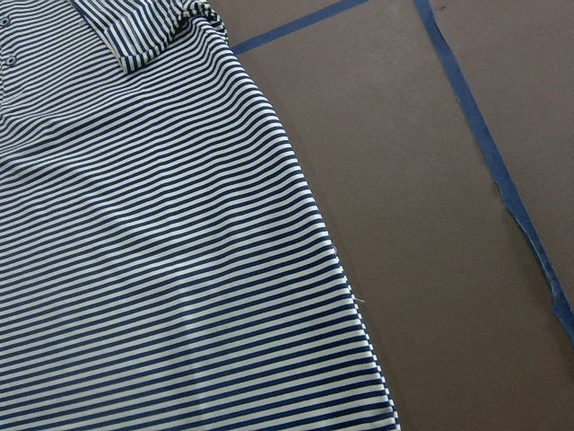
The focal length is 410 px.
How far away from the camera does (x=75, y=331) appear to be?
0.983 ft

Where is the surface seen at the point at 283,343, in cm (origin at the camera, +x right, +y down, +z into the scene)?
(-0.3, 8.1, 26.0)

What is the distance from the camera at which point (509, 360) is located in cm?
22.9

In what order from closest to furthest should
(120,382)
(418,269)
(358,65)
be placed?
1. (418,269)
2. (120,382)
3. (358,65)

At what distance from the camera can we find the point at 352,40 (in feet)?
1.035

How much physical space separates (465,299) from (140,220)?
23.3 centimetres

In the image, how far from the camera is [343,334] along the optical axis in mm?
250

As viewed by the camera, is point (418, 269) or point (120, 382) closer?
point (418, 269)

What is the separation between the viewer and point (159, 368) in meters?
0.276

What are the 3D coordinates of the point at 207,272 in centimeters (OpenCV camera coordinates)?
(-5.6, 4.0, 28.7)

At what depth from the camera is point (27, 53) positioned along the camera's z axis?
1.350 feet

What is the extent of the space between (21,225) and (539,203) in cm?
38.5

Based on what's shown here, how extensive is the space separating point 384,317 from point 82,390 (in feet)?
0.691

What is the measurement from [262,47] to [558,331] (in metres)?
0.285

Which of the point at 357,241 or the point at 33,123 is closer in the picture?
the point at 357,241

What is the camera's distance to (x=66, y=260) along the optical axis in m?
0.320

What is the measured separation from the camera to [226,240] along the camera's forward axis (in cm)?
29.1

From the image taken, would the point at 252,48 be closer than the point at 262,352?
No

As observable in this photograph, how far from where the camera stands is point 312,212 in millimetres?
275

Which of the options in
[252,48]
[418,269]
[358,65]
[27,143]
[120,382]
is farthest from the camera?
[27,143]

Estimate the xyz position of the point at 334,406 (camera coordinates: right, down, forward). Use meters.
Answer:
(0.027, 0.112, 0.241)

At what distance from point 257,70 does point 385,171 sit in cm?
13.4

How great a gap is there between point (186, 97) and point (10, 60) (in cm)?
21.8
